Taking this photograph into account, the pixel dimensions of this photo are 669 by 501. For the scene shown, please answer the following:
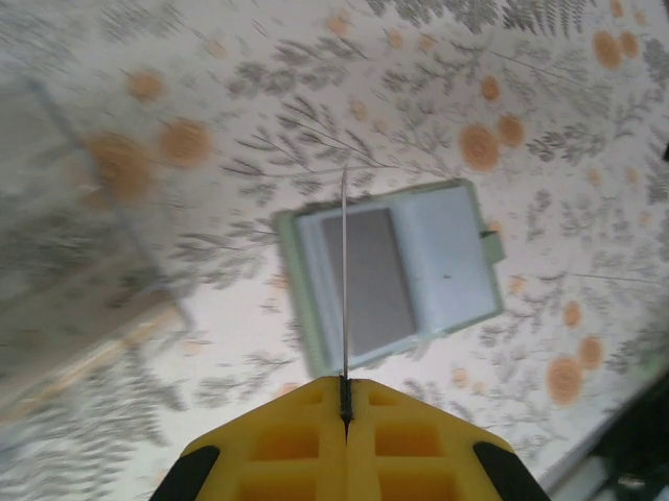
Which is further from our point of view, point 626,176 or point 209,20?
point 626,176

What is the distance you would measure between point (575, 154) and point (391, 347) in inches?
10.23

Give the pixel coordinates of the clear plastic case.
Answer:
[89,272]

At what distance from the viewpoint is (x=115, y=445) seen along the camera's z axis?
20.3 cm

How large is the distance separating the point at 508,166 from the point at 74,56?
0.31 metres

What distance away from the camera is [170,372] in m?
0.22

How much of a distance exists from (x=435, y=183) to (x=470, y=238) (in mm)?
48

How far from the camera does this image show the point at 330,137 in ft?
0.89

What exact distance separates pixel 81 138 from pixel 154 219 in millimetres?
56

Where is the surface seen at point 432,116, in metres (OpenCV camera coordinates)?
(0.071, -0.102, 0.308)

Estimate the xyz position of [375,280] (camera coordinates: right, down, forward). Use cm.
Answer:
(2.4, 1.9, 26.0)

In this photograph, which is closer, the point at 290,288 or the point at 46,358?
the point at 46,358

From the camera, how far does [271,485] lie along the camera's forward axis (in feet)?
0.20

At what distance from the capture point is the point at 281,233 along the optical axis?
0.25m

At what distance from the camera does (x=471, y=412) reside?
0.955ft

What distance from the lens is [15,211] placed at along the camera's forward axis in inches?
7.78

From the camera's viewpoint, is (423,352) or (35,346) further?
(423,352)

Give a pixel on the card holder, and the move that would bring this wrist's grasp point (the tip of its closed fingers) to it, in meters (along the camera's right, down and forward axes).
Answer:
(392, 278), offset (0.034, -0.017, 0.172)

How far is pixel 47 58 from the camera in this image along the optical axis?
211mm
